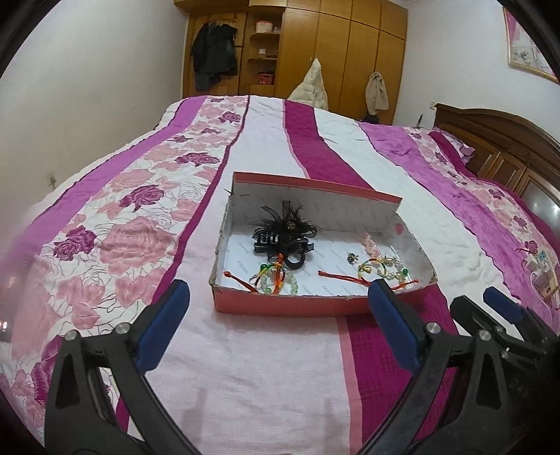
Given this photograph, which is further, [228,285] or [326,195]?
[326,195]

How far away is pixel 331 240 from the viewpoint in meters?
0.330

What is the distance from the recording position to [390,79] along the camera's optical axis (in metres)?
2.004

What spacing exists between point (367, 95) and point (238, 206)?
8.678 feet

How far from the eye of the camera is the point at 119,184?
1.266 ft

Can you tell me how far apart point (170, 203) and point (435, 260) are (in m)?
0.485

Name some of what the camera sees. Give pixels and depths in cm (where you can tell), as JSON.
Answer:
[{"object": "bed cover", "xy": [245, 367], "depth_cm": 16.3}, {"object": "colourful beaded bracelet", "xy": [277, 280]}, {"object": "wooden headboard", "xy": [497, 150]}, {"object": "black feathered hair clip", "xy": [285, 233], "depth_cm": 27.8}, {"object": "shallow red box", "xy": [291, 305], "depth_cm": 19.7}, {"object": "wardrobe", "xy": [332, 53], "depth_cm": 187.9}]

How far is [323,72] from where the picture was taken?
2043 mm

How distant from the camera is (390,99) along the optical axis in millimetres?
2165

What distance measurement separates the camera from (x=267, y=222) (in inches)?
11.39

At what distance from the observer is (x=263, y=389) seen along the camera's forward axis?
0.147 meters

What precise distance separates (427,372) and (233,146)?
0.713 meters

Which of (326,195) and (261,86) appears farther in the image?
(261,86)

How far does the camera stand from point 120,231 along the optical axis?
0.901 feet

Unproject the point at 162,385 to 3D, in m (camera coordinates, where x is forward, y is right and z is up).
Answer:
(0.129, -0.101, -0.145)

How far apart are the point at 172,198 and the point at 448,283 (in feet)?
1.658

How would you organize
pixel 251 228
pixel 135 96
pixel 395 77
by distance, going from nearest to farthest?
pixel 251 228 → pixel 135 96 → pixel 395 77

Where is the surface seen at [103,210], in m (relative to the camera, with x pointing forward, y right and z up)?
(0.306, -0.323, 0.022)
